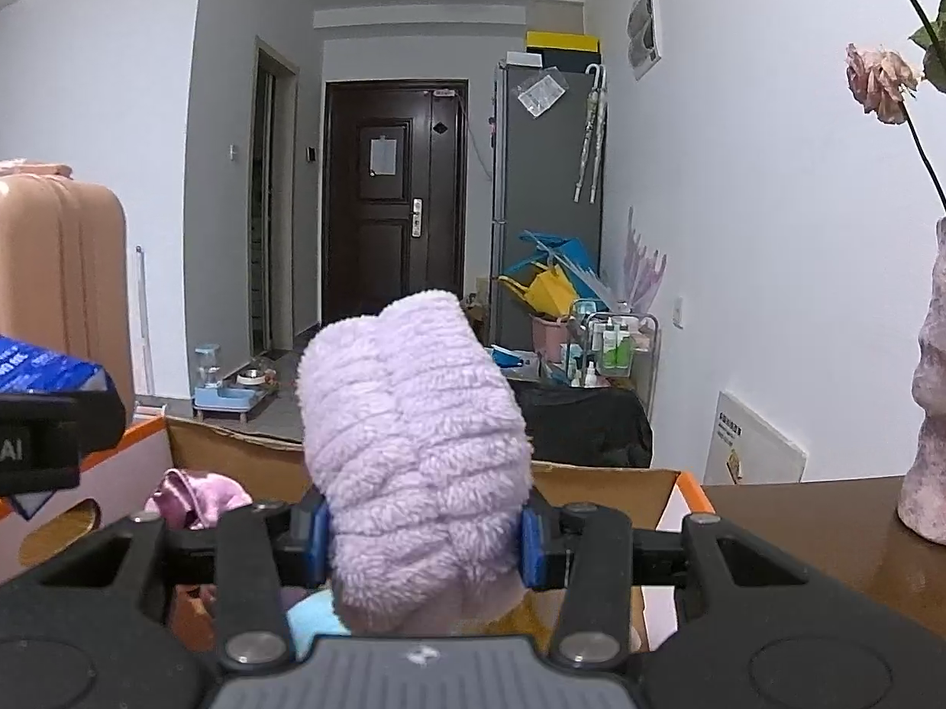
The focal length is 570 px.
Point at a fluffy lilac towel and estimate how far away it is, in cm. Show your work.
Position in the image: (417, 449)
Edge pixels: (319, 487), (528, 444)
Size in pixels = √((528 - 319)² + (487 - 444)²) = 213 px
Actual size ≈ 4.5 cm
Depth = focal length · actual size / size in pixels = 570 · 4.5 / 213 = 12.0 cm
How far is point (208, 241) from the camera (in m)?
2.725
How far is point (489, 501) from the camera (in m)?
0.107
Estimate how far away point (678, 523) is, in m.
0.259
